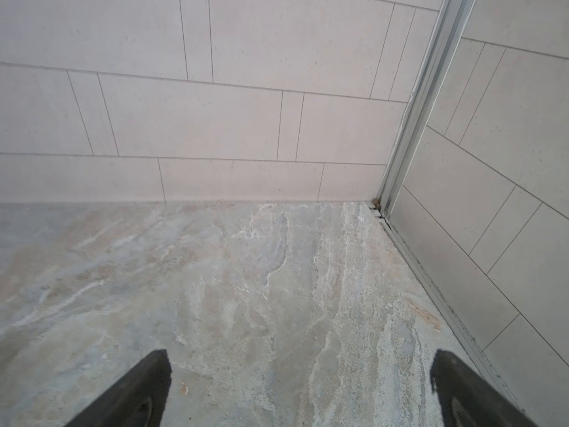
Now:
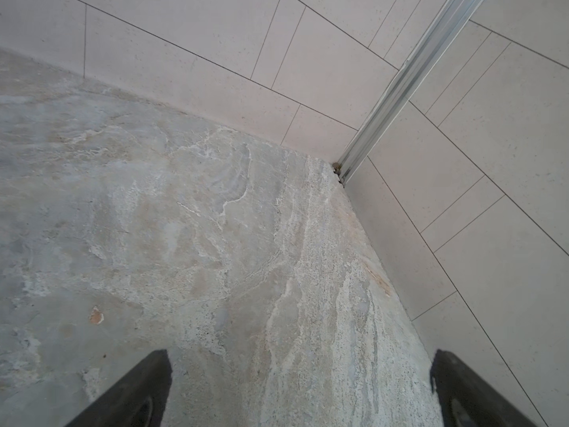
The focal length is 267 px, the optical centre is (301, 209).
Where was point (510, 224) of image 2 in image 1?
[554, 233]
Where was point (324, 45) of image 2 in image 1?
[328, 112]
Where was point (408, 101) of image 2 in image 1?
[426, 126]
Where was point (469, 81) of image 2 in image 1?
[473, 94]
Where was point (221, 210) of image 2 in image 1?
[267, 281]
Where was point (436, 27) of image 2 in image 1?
[428, 54]
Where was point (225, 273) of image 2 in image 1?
[271, 338]
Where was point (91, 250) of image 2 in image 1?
[177, 339]
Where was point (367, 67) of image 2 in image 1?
[374, 111]
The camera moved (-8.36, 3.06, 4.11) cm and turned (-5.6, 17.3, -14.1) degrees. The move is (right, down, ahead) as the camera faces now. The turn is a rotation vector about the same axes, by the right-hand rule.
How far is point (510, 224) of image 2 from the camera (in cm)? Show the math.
Match in image 1: (554, 233)
Lens distortion: small
Without the rotation = (554, 233) rotated by (5.6, -17.3, 14.1) degrees = (424, 245)
Parallax in x = 424 - 510 = -86 px
Pixels from centre = 424 - 301 = 123 px
Depth = (focal length * move right - pixels from centre * move ahead) / parallax = (267 * (-8.36) - 123 * 4.11) / (-86) = (-2232.12 - 505.53) / (-86) = -2737.65 / (-86) = 31.8 cm
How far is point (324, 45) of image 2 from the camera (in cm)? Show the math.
Match in image 1: (328, 112)
Lens distortion: small, but non-square pixels can throw off triangulation
Depth by eye: about 41.3 cm
